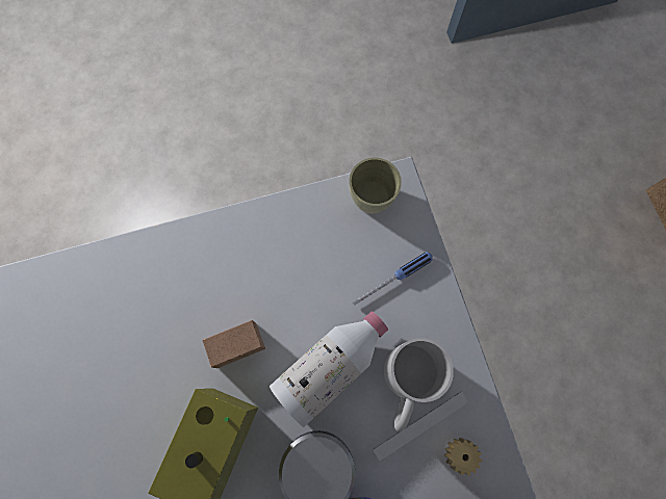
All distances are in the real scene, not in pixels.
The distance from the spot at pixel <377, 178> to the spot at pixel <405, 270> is 0.13 metres.
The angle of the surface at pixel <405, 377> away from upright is 90 deg.
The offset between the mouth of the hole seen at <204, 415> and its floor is 0.01 metres.
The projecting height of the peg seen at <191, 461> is 0.02 metres.
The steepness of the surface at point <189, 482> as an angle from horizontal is 0 deg.
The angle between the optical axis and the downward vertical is 15 deg.
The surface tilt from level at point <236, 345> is 0 deg.
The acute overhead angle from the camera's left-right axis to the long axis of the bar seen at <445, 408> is 31 deg.
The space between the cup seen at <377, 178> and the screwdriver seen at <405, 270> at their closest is 0.07 metres.
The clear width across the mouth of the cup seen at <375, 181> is 0.06 metres.
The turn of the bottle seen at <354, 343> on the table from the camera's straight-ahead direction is 48 deg.
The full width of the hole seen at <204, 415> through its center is 0.02 metres.
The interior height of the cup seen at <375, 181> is 0.05 metres.
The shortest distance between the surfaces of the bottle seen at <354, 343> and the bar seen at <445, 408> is 0.08 metres.
